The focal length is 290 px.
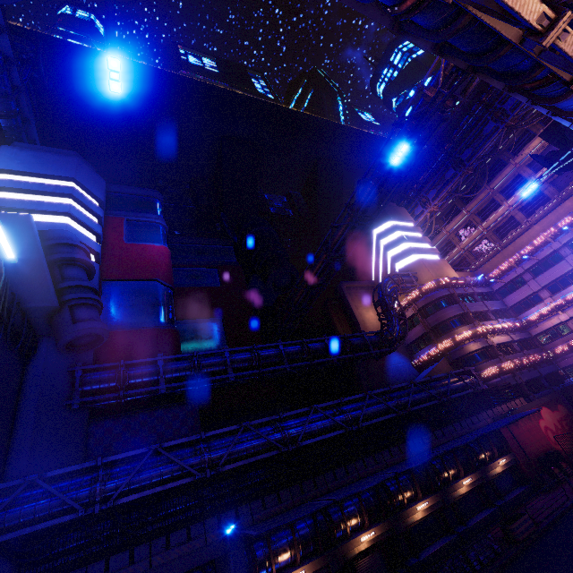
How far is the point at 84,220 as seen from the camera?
87.2 feet

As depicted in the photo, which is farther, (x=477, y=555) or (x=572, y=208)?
(x=572, y=208)

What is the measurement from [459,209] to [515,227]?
1052 centimetres

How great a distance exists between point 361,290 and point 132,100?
178ft

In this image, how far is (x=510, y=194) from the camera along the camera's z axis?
158ft

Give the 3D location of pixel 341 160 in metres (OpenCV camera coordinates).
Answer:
(14.92, -34.08, 77.62)

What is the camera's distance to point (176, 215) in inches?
2403

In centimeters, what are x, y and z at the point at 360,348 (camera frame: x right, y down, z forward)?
(777, 655, 3014)

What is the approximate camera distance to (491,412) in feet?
90.9

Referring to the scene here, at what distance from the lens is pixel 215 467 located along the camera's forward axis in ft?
55.2

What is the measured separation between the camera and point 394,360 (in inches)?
1561

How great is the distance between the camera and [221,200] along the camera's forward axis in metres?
64.0

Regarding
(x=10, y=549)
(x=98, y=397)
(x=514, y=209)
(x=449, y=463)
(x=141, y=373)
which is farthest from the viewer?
(x=514, y=209)

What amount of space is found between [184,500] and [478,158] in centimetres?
5877

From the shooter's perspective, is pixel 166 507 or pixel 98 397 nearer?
pixel 166 507

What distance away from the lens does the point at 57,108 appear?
50.8 metres

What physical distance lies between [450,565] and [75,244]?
29.5 m

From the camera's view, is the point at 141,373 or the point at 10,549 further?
the point at 141,373

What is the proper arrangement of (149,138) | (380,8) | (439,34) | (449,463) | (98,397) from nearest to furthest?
(439,34)
(380,8)
(98,397)
(449,463)
(149,138)

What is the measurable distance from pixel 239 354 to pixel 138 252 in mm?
15248

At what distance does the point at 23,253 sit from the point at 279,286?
3429 centimetres

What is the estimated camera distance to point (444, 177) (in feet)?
171

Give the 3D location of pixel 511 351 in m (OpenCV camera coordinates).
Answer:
(28.71, 8.28, 36.53)
